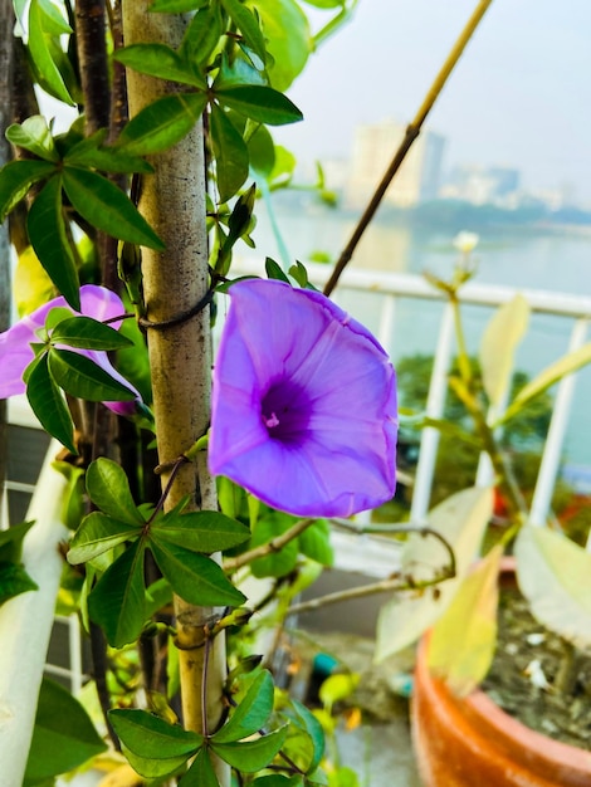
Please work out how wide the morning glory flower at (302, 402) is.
around 8.0 cm
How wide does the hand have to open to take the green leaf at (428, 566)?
around 4.8 cm
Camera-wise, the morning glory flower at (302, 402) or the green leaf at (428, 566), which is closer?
the morning glory flower
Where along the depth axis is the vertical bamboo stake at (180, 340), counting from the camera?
around 36.0 cm
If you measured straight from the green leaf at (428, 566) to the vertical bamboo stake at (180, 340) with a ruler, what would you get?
around 47.3 cm
